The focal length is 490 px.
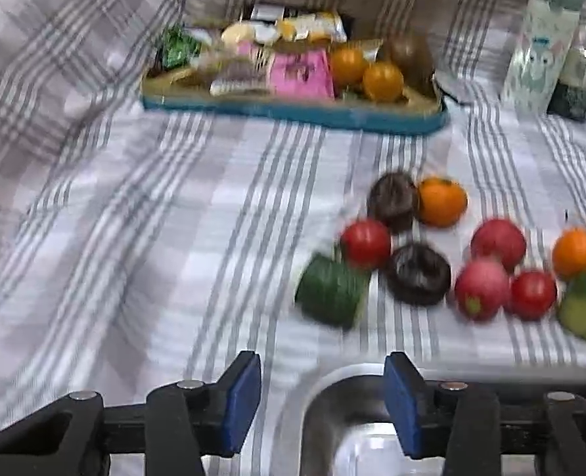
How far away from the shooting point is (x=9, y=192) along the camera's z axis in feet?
1.21

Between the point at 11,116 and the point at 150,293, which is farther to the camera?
the point at 11,116

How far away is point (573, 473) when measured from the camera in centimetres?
5.9

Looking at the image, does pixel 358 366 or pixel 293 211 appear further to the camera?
pixel 293 211

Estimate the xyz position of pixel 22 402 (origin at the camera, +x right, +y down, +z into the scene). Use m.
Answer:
(-0.121, 0.071, 0.184)

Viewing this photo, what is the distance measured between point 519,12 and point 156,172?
1.565 ft

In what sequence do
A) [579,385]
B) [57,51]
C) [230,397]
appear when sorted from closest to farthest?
[230,397] < [579,385] < [57,51]

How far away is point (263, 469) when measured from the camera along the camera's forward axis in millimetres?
221

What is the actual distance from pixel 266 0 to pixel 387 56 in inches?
8.03

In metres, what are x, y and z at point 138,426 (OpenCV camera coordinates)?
(-0.032, 0.038, 0.091)

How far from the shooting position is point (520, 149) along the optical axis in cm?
46.1

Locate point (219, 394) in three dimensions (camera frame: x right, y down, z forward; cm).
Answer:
(-1.7, 3.6, 11.0)

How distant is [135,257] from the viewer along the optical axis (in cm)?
30.8

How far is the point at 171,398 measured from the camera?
9.5cm

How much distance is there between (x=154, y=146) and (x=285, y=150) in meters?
0.12

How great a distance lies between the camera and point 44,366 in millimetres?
210

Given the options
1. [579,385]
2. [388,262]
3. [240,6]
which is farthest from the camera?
[240,6]

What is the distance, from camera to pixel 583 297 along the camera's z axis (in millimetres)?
278

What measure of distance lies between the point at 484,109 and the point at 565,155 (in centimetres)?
10.5

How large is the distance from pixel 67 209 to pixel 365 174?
0.24m

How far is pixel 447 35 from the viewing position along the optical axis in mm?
570

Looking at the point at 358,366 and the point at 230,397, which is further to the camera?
the point at 358,366

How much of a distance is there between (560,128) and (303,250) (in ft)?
1.25
